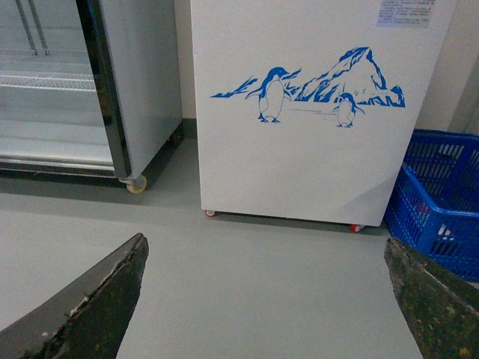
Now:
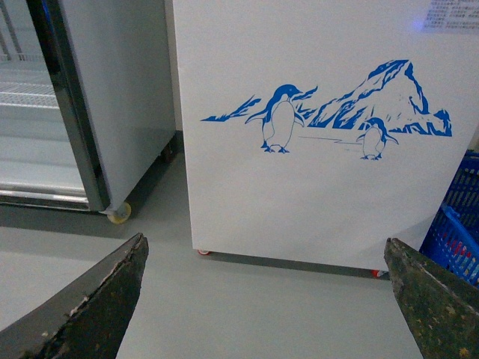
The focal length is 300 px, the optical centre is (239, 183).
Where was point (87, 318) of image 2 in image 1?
on the gripper
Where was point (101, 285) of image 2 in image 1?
on the gripper
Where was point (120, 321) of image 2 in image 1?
on the gripper
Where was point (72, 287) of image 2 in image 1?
on the gripper
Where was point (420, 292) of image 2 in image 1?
on the gripper
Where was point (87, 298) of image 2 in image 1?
on the gripper
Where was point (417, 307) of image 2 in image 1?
on the gripper
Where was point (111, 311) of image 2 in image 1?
on the gripper
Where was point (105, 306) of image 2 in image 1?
on the gripper
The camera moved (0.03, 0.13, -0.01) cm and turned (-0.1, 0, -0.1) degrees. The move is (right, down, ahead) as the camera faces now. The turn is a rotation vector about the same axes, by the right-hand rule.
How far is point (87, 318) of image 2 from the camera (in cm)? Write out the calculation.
Same point in image 1: it moves with the camera, so can't triangulate
Estimated depth ≈ 6.7 cm
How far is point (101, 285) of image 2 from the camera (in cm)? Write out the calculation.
Same point in image 1: it moves with the camera, so can't triangulate
Estimated depth ≈ 7.3 cm
